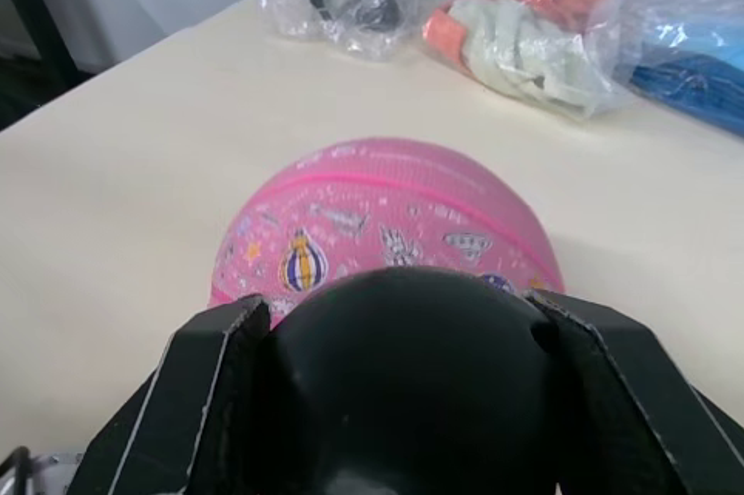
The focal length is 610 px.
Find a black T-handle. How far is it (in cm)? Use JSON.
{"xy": [406, 410], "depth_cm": 7.1}
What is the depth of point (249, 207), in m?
0.296
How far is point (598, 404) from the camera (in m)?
0.072
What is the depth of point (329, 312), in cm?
8.4
